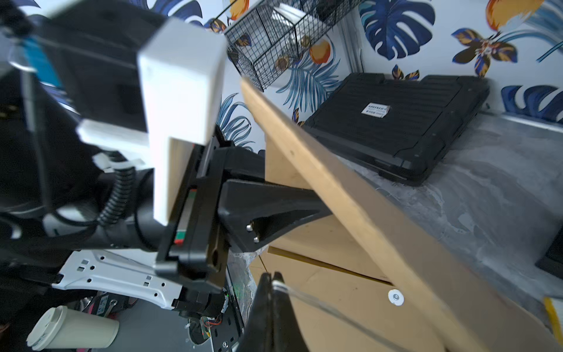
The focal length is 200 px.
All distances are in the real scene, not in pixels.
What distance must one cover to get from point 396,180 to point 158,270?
501mm

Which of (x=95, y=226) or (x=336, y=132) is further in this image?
(x=336, y=132)

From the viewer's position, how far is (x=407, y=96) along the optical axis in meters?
0.504

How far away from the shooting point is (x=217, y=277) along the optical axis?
0.130 meters

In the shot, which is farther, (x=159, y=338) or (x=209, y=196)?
(x=159, y=338)

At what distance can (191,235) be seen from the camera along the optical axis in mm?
109

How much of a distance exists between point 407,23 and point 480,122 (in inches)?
11.38

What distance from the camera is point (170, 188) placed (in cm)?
10.3

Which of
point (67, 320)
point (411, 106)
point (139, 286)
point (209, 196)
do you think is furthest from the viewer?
point (67, 320)

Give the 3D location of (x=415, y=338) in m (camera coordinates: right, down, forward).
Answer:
(0.227, 0.246, 0.312)

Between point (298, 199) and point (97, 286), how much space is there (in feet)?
1.329

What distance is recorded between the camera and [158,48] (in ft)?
0.200

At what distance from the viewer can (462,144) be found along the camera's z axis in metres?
0.447

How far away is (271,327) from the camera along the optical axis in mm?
64

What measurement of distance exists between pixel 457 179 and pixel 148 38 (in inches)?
21.89

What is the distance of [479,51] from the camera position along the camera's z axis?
0.427 m

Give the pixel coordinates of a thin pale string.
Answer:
(319, 305)

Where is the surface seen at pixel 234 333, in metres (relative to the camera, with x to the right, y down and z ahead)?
(-0.087, 0.342, 0.447)
